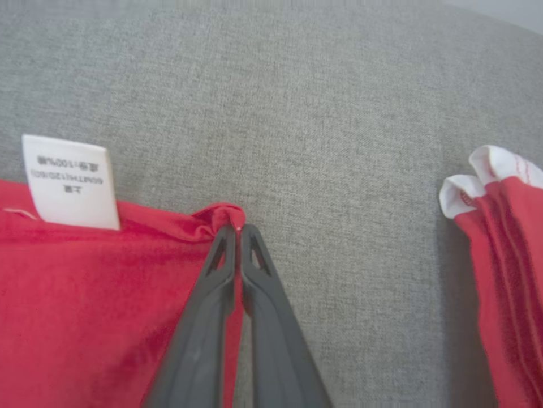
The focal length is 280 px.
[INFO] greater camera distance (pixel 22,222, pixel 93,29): Pixel 93,29.
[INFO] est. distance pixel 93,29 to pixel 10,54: 40 millimetres.
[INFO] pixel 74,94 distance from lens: 117 millimetres.
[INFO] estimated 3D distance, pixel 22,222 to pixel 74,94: 60 millimetres.
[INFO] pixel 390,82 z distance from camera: 160 millimetres.
